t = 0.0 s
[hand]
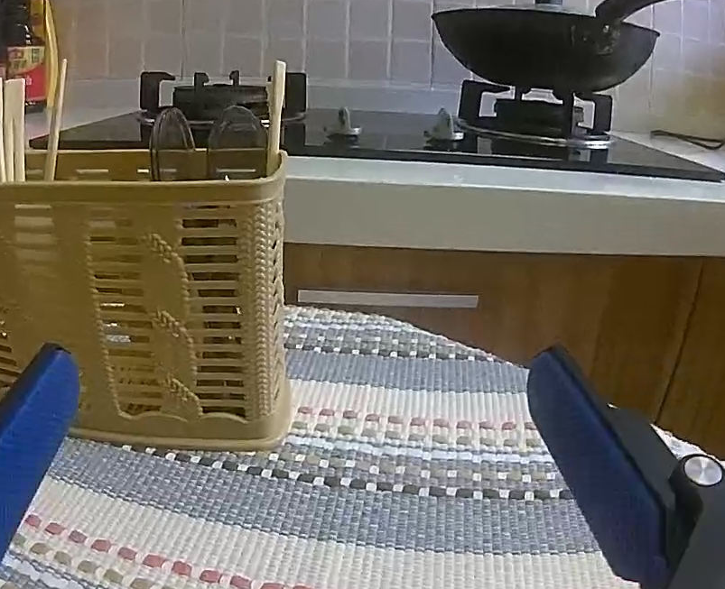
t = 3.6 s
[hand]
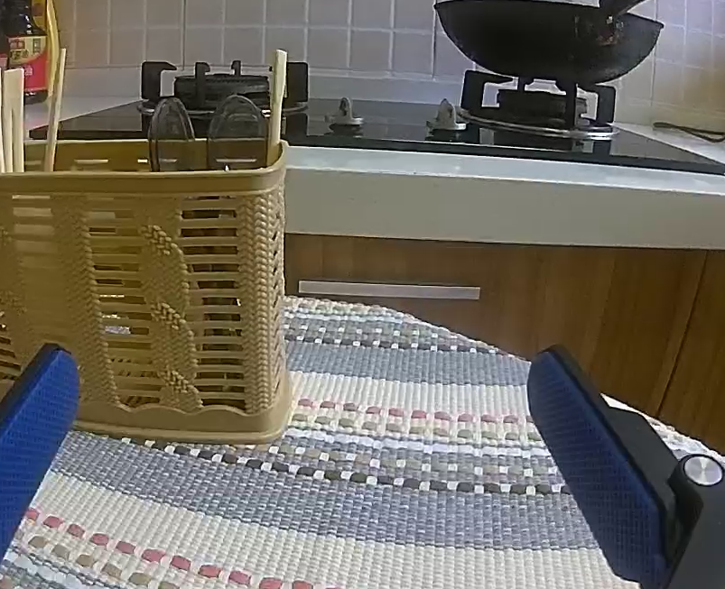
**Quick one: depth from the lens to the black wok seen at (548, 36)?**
54.4 centimeters

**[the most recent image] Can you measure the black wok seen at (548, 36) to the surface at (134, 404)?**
54.6 centimeters

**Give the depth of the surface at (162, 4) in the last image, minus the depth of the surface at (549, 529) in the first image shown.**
61.2 centimeters

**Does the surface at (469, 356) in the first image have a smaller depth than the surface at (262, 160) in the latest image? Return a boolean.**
false

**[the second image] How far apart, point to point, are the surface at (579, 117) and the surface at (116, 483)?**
61.9 centimeters

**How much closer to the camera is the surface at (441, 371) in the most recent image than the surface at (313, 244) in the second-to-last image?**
6.7 centimeters

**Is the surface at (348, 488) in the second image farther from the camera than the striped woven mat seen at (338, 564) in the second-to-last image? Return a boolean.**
true

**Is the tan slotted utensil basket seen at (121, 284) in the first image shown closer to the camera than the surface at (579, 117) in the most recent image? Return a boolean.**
true

